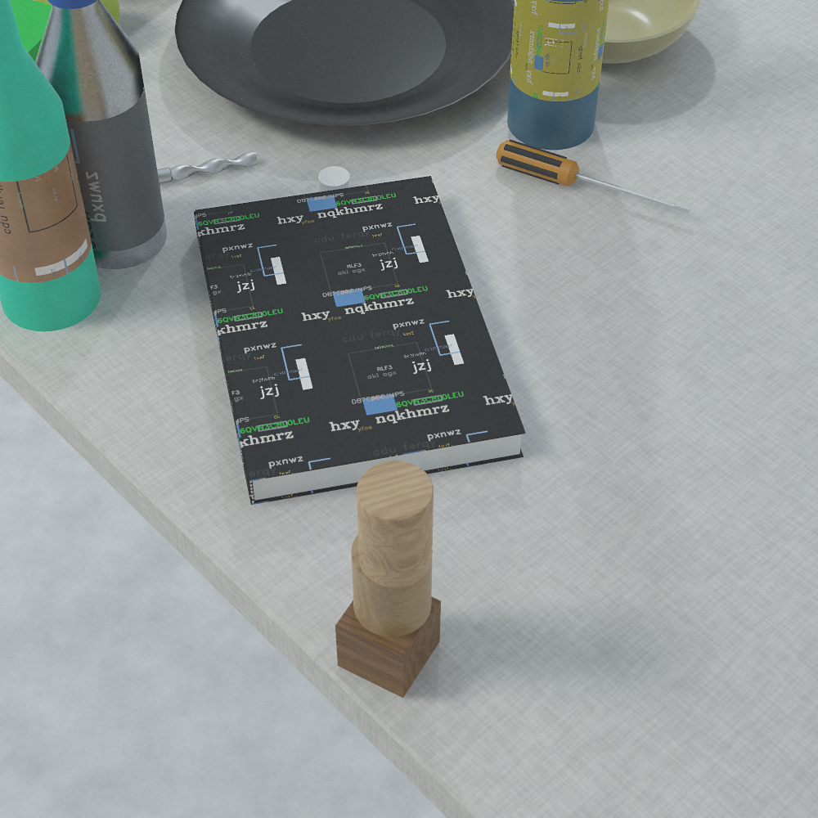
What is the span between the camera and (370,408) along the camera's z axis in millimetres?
834

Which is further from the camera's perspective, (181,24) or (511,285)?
(181,24)

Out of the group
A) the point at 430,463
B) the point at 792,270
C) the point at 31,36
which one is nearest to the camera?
the point at 430,463

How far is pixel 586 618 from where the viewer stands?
30.18 inches

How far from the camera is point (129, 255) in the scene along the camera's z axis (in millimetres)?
933

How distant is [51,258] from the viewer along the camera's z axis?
2.832 ft

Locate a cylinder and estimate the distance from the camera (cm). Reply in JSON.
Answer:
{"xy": [395, 523], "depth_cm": 64.7}

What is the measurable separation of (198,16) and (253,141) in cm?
12.9

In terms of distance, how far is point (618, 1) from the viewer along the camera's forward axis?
3.691 feet

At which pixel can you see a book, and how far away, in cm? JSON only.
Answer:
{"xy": [351, 339], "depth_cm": 86.9}

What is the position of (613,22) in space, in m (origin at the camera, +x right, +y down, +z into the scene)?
(0.150, -0.284, 1.111)

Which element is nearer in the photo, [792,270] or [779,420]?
[779,420]

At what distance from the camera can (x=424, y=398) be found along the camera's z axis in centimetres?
83.9

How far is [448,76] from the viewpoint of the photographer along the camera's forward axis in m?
1.058

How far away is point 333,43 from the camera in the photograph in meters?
1.092

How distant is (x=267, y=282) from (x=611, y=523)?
25.4 centimetres

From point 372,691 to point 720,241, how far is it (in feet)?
1.286

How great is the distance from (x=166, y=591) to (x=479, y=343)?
0.943 m

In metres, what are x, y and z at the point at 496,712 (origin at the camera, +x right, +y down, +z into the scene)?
(0.043, 0.147, 0.731)
